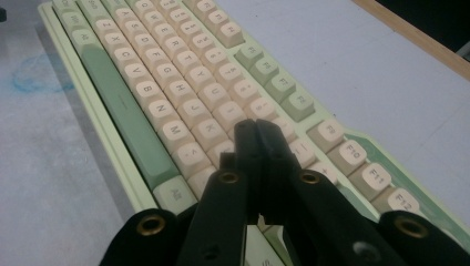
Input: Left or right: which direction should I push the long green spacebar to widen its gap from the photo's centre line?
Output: Left
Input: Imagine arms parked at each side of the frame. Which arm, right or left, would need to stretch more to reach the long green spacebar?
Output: Right
